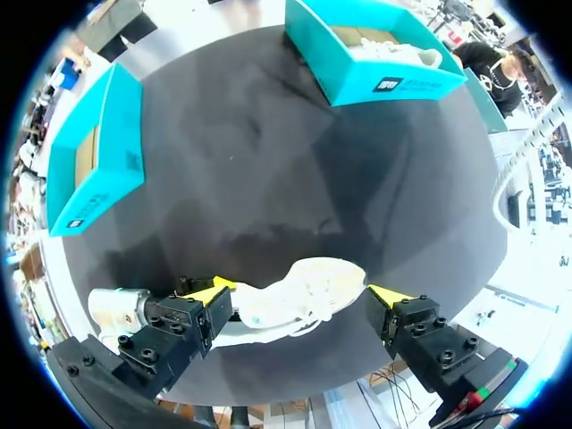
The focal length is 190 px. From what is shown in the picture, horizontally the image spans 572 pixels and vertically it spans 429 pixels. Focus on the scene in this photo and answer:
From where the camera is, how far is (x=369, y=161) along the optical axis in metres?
0.33

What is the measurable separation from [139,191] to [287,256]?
33.9 centimetres

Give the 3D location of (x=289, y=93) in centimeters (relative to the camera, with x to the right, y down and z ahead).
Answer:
(-1.9, -24.9, 31.1)

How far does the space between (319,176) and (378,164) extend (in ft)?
0.40

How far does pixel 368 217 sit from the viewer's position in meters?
0.33

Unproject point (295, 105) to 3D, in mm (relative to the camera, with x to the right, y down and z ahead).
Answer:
(-6, -218, 313)

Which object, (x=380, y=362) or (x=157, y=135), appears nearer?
(x=157, y=135)

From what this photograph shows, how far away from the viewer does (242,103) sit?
0.30m

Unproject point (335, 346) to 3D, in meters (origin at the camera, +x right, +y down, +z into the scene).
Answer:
(0.080, 0.276, 0.338)

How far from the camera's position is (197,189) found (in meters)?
0.30

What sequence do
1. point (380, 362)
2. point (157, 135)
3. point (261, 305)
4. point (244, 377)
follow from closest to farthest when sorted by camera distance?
point (261, 305)
point (157, 135)
point (244, 377)
point (380, 362)

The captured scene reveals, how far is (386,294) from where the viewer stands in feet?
0.29

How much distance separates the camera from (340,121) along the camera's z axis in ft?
1.06

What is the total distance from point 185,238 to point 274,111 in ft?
0.95

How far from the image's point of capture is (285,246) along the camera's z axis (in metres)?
0.32

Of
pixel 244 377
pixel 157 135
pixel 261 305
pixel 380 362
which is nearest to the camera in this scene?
pixel 261 305

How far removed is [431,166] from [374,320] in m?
0.41

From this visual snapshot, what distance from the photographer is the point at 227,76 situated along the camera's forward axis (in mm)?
296

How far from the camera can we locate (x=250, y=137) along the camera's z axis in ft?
1.01

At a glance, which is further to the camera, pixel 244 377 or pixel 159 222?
pixel 244 377

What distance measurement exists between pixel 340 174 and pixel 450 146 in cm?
35.4

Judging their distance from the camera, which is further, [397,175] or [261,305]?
[397,175]

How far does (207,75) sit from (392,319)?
495mm
